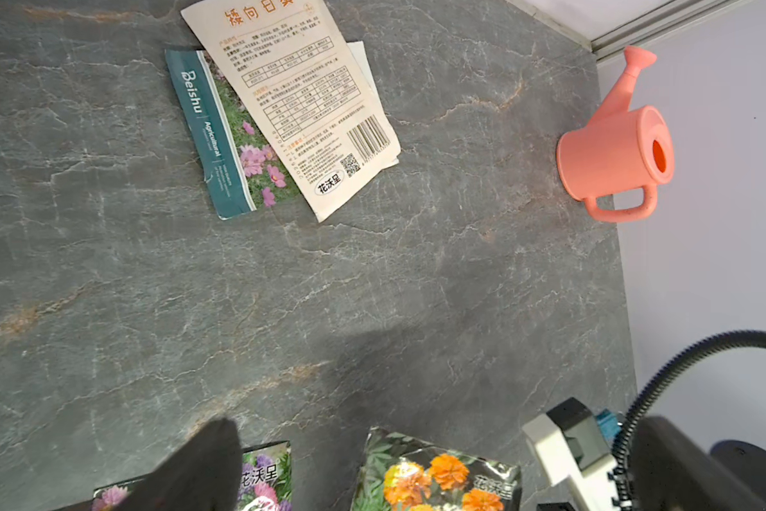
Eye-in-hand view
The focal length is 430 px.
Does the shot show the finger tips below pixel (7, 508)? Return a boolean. False.
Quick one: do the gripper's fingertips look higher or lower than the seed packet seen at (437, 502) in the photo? In the photo, the gripper's fingertips appear higher than the seed packet seen at (437, 502).
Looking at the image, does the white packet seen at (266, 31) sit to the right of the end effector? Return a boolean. false
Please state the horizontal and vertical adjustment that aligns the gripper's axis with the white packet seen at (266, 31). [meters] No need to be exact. To center the white packet seen at (266, 31) on the tool axis, the gripper moves 0.13 m to the left and 0.04 m up.
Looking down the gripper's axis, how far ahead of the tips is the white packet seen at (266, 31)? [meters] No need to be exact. Roughly 0.30 m ahead of the tips.
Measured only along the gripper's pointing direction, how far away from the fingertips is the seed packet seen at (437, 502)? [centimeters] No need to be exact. The seed packet seen at (437, 502) is 10 cm ahead.
